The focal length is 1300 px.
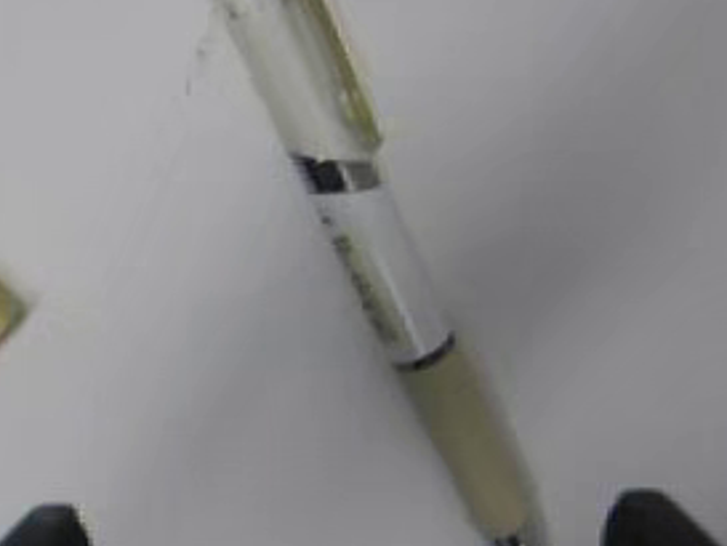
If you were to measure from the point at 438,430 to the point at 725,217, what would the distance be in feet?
0.20

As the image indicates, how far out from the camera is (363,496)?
237 millimetres

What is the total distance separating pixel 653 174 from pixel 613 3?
30mm

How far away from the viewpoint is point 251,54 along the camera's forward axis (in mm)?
204

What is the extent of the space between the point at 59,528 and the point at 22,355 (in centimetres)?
11.6

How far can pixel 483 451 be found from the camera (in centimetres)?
22.6

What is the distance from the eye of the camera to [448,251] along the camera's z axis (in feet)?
0.73

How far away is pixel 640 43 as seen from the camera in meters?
0.21

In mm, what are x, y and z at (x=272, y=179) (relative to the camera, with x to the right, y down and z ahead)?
(-15, -15, 215)

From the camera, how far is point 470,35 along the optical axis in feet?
0.69

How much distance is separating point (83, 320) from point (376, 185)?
0.06 meters

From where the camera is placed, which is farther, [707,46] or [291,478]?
[291,478]

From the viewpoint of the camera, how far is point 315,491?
235mm

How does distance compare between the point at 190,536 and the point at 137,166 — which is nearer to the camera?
the point at 137,166

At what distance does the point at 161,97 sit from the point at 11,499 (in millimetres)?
77

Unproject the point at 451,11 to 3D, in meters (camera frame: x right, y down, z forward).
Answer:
(0.014, -0.041, 0.209)

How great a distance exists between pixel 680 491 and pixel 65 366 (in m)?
0.12

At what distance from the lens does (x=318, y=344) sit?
0.23 metres

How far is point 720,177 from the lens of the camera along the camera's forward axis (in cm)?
22.2

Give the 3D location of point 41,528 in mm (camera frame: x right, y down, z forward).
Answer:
(-27, 22, 111)
